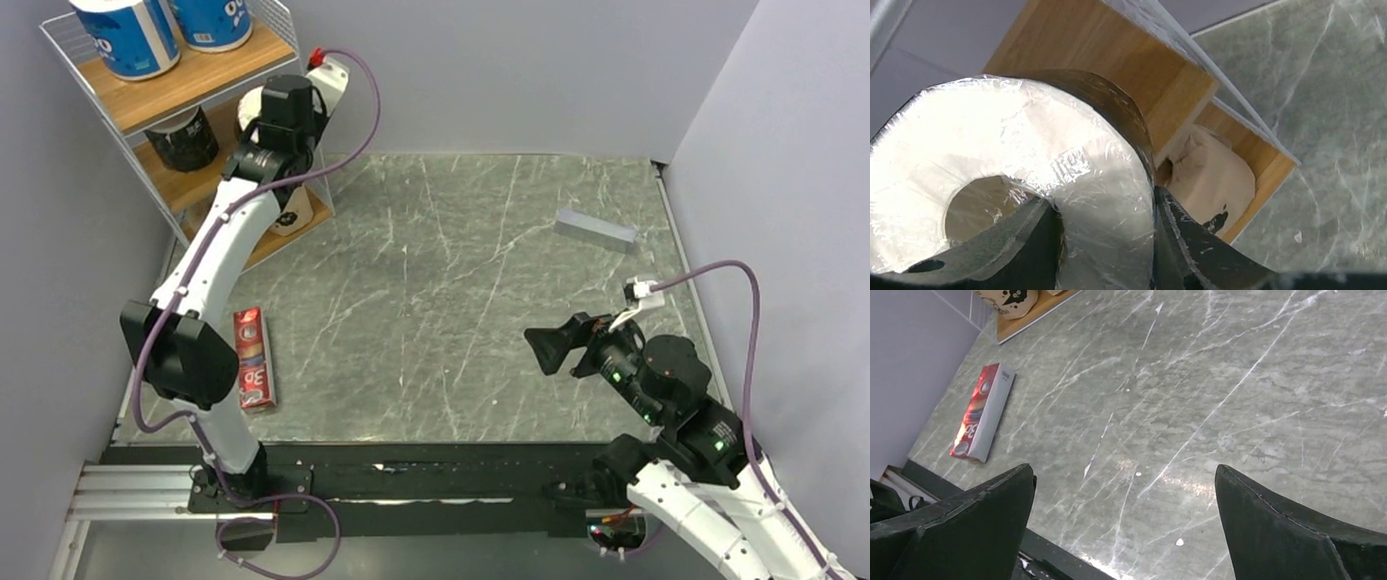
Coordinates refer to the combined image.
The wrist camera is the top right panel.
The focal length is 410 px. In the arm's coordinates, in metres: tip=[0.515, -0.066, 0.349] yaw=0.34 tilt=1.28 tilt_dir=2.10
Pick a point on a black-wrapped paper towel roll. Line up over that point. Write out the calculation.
Black-wrapped paper towel roll: pixel (930, 174)
Where the gripper would land: (1109, 193)
Offset right in the image ≈ -0.032 m
Offset up in the image ≈ -0.001 m
Image right, in the arm's axes = (cos(yaw), sin(yaw)) = (cos(0.34), sin(0.34)) = (0.943, 0.333)
Image up, in the arm's axes = (-sin(yaw), cos(yaw)) = (-0.333, 0.943)
Move = offset right × image right + offset up × image up = -0.032 × (0.943, 0.333) + (-0.001) × (-0.333, 0.943) = (-0.030, -0.012) m
Target = tip + move = (0.515, -0.066) + (-0.030, -0.012) = (0.485, -0.078) m
Length of the move = √((-0.030)² + (-0.012)²) = 0.032 m
Lined up before moving (within 0.02 m)? 0.032 ≥ 0.02, so no
